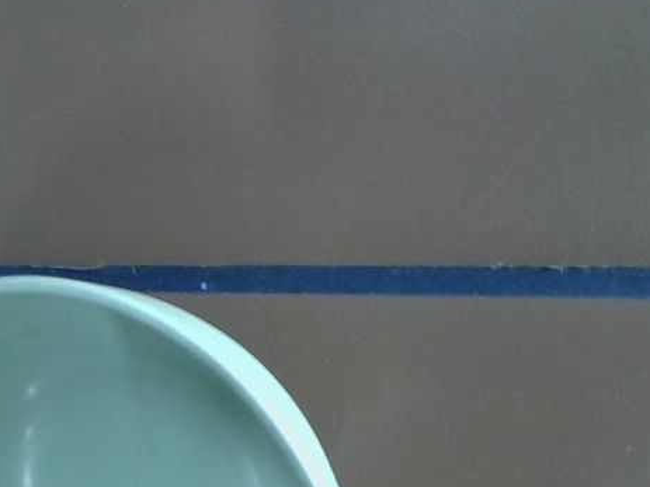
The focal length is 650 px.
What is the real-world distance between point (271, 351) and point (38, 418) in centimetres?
7.7

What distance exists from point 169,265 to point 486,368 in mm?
115

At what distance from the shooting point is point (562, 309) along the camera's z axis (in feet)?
0.702

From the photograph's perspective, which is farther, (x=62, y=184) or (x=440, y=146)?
(x=62, y=184)

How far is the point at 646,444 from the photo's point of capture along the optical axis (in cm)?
21.1

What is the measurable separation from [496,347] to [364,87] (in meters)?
0.097

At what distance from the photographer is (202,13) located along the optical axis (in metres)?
0.231

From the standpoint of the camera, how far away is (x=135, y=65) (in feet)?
0.773

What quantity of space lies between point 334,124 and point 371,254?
0.154 ft

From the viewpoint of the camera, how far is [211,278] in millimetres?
231

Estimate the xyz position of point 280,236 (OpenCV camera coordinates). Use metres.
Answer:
(-0.016, -0.002, 0.228)

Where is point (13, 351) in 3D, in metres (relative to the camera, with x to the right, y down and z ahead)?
(-0.089, 0.031, 0.183)

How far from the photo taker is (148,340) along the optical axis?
0.188 metres

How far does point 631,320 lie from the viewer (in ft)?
0.692

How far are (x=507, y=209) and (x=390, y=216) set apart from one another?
0.124 feet

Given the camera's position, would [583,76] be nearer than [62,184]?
Yes

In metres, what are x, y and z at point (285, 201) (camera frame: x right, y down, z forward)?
(-0.014, -0.015, 0.227)

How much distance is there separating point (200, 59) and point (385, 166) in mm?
78

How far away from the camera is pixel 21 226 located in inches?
9.56

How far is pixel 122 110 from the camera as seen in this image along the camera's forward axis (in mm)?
236

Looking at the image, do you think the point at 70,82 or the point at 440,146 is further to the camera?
the point at 70,82
